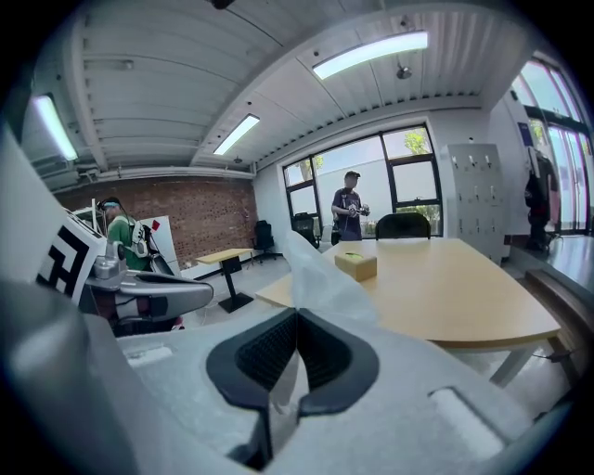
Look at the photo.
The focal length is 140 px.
Q1. Camera-to-point at <183, 168> range?
A1. 208 centimetres

Q2. Camera-to-point at <355, 141> range?
A2. 228 centimetres

Q3. Camera-to-point at <239, 146> range?
A3. 241 centimetres

Q4. Camera-to-point at <307, 178> range?
A4. 308 centimetres

Q5. Camera-to-point at <229, 129> range?
A5. 182 centimetres

